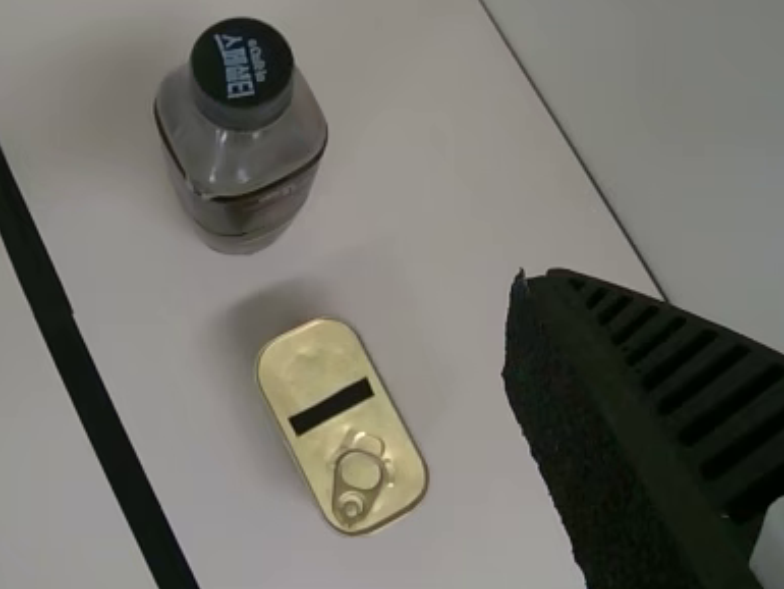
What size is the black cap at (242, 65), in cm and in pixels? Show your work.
Physical size ≈ 4.1 cm
Edge pixels: (242, 19), (242, 127)
Size in pixels = 127 - 19 = 108 px
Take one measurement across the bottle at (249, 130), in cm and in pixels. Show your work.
Physical size ≈ 6.8 cm
Edge pixels: (169, 170), (314, 99)
Size in pixels = √((314 - 169)² + (170 - 99)²) = 161 px
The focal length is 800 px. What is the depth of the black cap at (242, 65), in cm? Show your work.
Distance from the camera = focal length × physical size / size in pixels = 800 × 4.1 / 108 = 30.4 cm
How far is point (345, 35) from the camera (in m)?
0.49
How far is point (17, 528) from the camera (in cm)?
40.0
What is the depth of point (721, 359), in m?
0.09
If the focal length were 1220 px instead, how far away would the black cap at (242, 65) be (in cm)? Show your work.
Distance from the camera = focal length × physical size / size in pixels = 1220 × 4.1 / 108 = 46.3 cm
